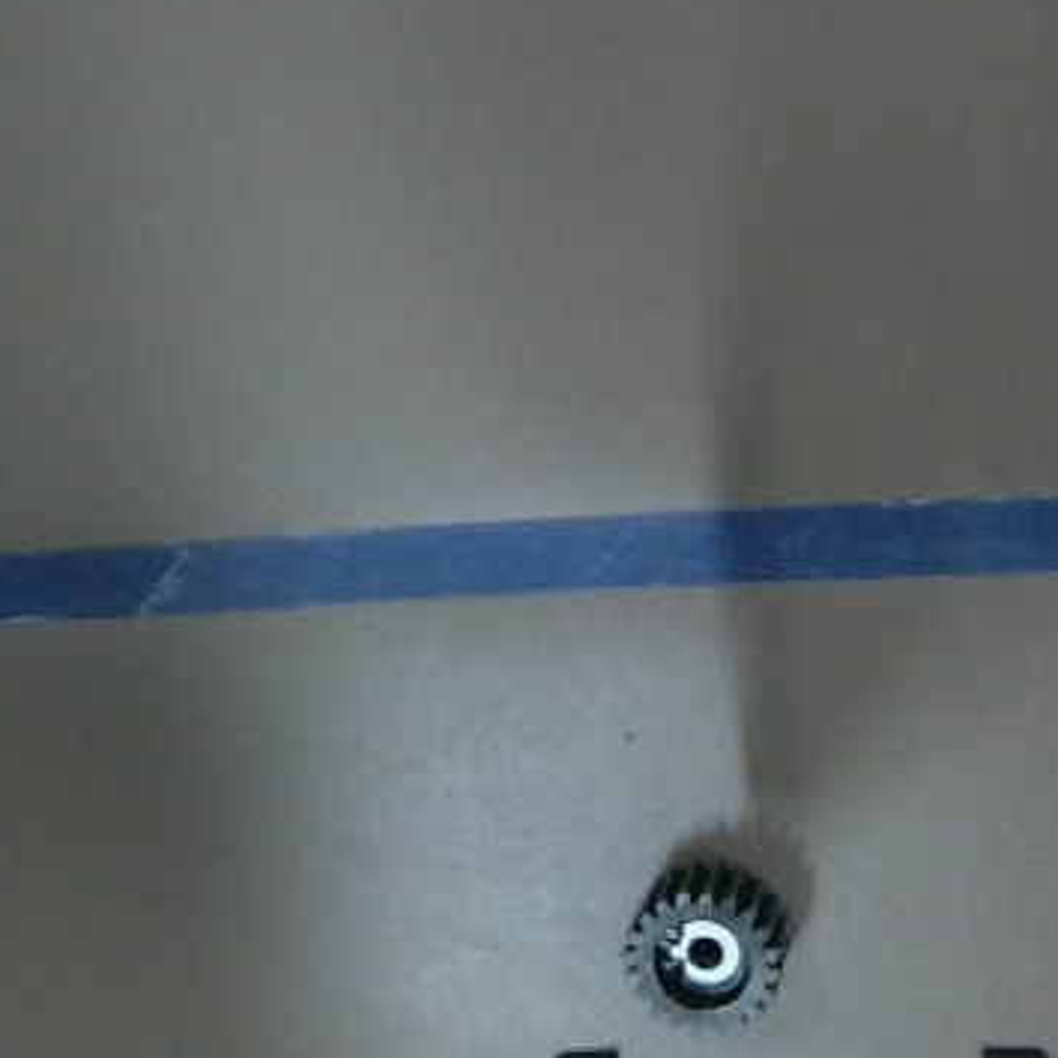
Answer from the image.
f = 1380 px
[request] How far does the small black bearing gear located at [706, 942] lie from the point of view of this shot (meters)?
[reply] 0.190 m
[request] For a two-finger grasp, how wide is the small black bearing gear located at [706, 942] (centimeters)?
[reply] 2.2 cm
